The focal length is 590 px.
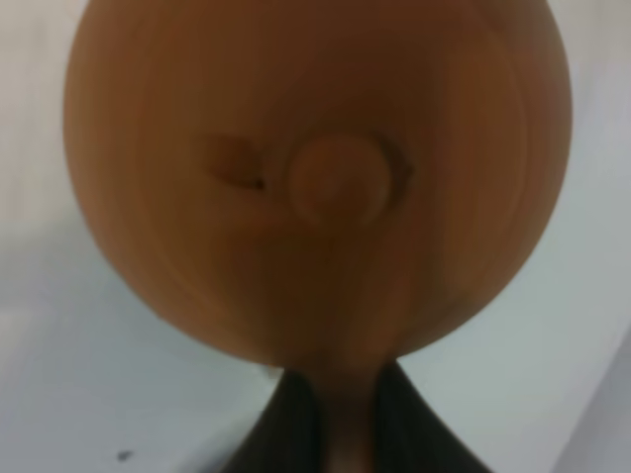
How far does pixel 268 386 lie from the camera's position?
0.257 meters

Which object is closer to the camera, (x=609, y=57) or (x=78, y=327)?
(x=78, y=327)

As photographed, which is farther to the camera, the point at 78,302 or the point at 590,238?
the point at 590,238

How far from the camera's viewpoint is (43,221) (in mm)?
176

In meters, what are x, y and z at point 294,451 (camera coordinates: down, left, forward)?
(0.031, 0.003, 0.086)

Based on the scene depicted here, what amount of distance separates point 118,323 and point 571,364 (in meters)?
0.296

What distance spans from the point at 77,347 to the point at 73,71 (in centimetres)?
9.2

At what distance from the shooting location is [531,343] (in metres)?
0.349

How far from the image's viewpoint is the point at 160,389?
22.7 cm

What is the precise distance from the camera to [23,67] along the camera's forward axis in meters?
0.156

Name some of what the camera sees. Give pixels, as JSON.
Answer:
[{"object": "round reddish-brown clay teapot", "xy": [316, 186]}]

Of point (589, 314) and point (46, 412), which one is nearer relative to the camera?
point (46, 412)

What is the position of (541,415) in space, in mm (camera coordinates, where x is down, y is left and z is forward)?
(117, -147, 393)

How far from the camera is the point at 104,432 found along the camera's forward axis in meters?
0.222

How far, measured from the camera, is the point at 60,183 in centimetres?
17.4

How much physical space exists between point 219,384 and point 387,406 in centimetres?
15.6

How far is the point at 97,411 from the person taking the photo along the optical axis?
0.709 feet

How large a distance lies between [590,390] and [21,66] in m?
0.400
